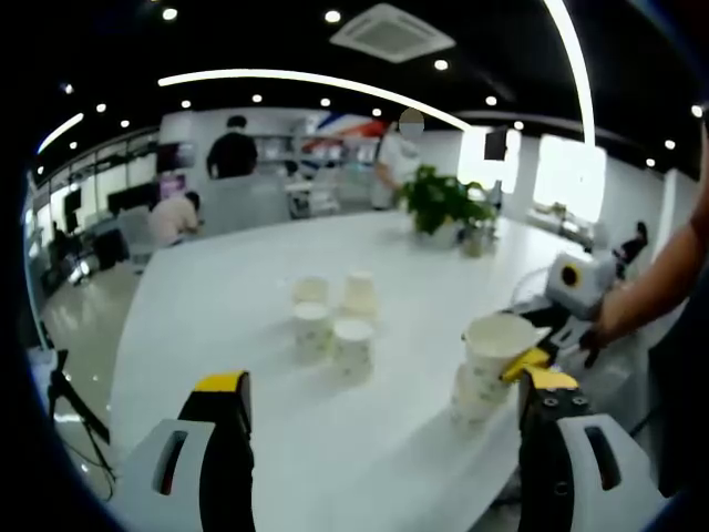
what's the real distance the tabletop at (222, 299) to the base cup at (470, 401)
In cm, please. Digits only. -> 53.3
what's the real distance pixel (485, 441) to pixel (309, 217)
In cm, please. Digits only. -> 279.4
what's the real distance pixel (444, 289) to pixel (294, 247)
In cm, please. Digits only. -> 52.8
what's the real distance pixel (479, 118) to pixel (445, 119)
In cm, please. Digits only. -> 100.4
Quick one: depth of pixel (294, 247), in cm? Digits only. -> 79.6
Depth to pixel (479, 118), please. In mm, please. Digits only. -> 4531
